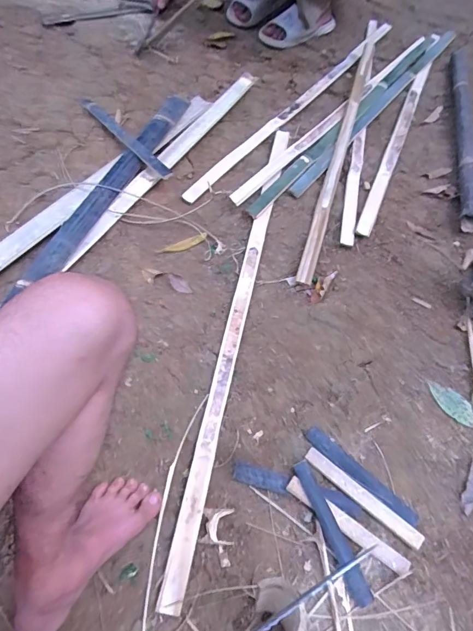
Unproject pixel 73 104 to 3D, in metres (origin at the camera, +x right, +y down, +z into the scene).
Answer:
(-0.415, -0.536, 1.054)

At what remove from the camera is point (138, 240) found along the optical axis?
90.6 cm

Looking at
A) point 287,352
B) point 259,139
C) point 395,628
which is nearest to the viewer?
point 395,628

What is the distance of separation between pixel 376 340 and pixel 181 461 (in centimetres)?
43.0

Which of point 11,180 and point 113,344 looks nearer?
point 113,344

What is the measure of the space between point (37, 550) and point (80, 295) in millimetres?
327

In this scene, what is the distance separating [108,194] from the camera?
0.916 meters

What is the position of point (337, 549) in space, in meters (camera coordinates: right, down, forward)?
(0.158, 0.364, 0.644)

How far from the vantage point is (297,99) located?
115.8cm

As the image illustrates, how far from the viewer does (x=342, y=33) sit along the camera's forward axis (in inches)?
52.21

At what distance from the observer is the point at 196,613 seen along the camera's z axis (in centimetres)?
59.9

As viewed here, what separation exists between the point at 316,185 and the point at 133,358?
0.589 m

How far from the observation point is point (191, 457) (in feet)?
2.323

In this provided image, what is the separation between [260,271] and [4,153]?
0.677 meters

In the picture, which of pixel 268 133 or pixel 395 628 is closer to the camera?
pixel 395 628

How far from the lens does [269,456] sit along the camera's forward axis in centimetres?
71.2

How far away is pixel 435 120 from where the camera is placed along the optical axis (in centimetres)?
118.2

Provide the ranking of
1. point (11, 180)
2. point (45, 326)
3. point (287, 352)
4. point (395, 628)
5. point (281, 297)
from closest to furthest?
point (45, 326)
point (395, 628)
point (287, 352)
point (281, 297)
point (11, 180)

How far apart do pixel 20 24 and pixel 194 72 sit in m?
0.480

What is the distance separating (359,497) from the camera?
2.204ft

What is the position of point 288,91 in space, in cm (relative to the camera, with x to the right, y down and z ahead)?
(15.1, -64.9, 119.9)

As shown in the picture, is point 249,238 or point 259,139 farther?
point 259,139

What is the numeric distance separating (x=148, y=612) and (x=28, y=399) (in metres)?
0.424
